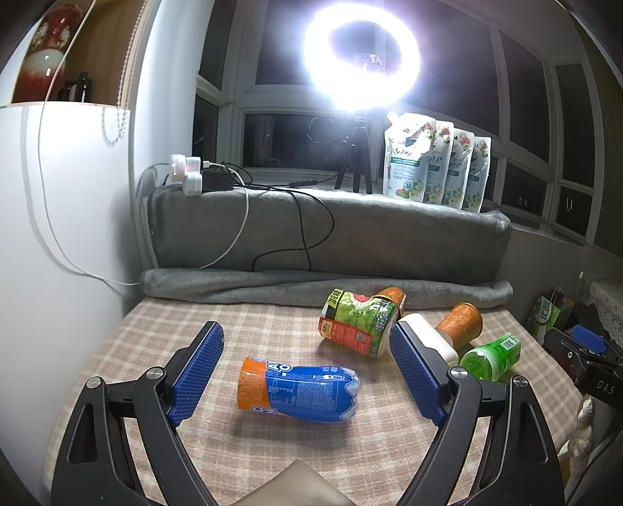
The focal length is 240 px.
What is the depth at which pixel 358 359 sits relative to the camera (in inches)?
12.52

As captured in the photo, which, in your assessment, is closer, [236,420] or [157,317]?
[236,420]

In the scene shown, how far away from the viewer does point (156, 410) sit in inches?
2.02

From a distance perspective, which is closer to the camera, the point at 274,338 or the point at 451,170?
the point at 274,338

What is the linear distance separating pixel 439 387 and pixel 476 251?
50.9 centimetres

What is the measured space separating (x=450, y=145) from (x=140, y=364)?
29.43 inches

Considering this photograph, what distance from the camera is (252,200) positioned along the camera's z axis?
40.5 cm

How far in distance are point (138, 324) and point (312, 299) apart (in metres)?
0.315

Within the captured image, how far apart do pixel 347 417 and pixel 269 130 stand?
1.178 m

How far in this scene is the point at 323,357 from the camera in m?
0.320

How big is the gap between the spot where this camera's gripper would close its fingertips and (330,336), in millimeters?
211

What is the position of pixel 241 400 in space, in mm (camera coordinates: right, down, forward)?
(-65, 140, 201)

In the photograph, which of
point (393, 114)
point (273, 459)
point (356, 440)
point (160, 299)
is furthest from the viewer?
point (393, 114)

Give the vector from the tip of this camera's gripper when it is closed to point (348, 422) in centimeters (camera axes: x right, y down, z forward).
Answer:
(4.6, 14.8, 8.9)

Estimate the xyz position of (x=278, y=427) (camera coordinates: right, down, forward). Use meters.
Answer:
(-0.030, 0.181, 0.211)

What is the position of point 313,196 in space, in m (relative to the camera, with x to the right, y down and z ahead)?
(0.011, -0.109, 0.410)

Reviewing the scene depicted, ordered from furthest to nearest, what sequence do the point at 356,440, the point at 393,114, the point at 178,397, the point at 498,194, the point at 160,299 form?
1. the point at 498,194
2. the point at 393,114
3. the point at 160,299
4. the point at 356,440
5. the point at 178,397

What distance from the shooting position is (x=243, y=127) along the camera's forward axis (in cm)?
101.7

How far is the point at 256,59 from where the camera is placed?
83.1 cm

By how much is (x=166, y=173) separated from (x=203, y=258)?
0.275 m

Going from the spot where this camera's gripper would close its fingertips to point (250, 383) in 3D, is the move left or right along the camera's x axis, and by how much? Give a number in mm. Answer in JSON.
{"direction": "left", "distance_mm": 54}

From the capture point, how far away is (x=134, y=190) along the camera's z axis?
1.288 feet

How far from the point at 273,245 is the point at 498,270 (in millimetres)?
549

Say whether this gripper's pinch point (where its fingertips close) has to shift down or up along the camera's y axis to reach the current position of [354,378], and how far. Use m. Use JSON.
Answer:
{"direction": "down", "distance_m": 0.085}

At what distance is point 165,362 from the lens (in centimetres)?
26.9

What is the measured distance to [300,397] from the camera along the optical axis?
20.1 cm

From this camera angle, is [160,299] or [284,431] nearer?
[284,431]
